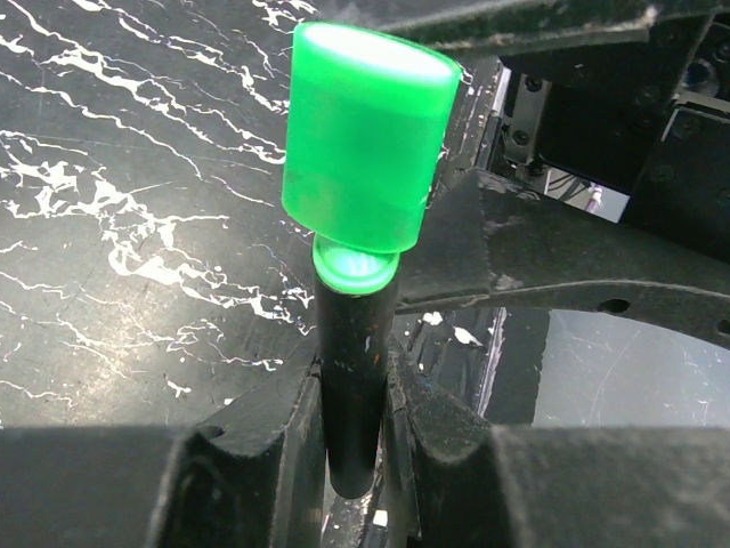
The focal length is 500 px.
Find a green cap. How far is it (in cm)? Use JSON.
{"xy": [374, 85], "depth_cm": 6.7}
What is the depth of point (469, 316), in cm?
44.7
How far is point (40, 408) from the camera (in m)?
0.30
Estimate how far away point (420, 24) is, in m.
0.08
